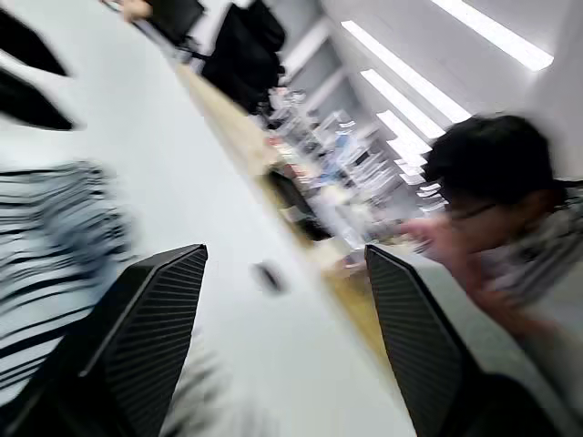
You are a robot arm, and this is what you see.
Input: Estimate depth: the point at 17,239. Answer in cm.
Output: 14.9
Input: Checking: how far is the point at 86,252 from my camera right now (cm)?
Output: 17.1
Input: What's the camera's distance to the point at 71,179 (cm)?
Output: 19.8
